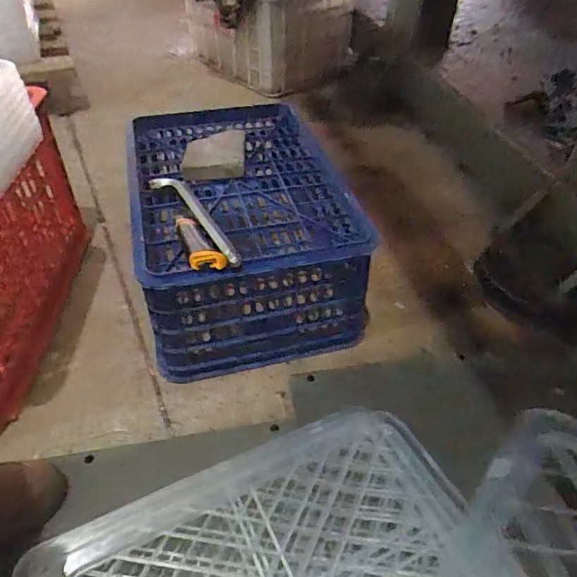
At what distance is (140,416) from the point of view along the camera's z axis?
2.134ft

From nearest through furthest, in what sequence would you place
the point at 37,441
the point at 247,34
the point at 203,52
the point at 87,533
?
the point at 87,533
the point at 37,441
the point at 247,34
the point at 203,52

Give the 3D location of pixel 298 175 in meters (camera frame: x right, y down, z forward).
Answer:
(0.016, -0.179, 0.743)

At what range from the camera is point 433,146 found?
1034 millimetres

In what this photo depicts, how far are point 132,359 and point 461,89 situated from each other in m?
0.82

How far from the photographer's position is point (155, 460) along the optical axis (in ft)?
1.98

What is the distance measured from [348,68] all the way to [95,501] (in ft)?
3.63

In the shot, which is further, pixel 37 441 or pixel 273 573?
pixel 37 441

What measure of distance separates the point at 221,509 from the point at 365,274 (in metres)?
0.34

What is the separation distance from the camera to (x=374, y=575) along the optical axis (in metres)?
0.47

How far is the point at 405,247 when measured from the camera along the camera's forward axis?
2.865 feet

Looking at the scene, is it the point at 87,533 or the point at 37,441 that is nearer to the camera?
the point at 87,533

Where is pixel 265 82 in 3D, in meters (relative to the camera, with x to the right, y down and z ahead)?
(-0.065, -0.582, 1.320)

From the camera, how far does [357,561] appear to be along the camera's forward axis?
0.49 meters

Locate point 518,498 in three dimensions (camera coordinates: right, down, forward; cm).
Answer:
(15.5, 14.2, 31.5)

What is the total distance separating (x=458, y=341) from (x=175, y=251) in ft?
1.44

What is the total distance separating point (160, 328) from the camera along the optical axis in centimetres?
62.3

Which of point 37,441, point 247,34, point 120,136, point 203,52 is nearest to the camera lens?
point 37,441

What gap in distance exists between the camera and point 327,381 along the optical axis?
2.218 ft

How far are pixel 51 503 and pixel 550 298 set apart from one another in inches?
27.90

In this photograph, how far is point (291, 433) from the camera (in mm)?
576

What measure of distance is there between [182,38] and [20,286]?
1254mm

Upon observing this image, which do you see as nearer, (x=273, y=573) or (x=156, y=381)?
(x=273, y=573)
